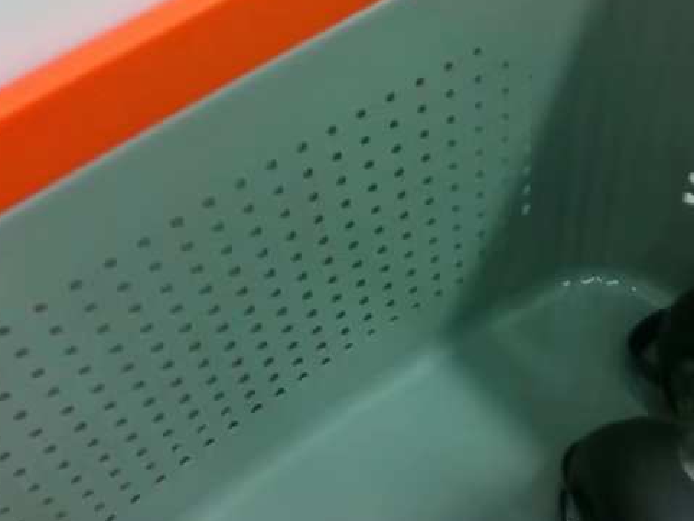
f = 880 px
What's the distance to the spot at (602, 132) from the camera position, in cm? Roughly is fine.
29

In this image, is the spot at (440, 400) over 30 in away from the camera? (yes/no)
no

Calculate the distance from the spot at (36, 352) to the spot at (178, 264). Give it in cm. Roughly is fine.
4

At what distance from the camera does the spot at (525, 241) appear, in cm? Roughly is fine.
33

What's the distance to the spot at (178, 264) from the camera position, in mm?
233

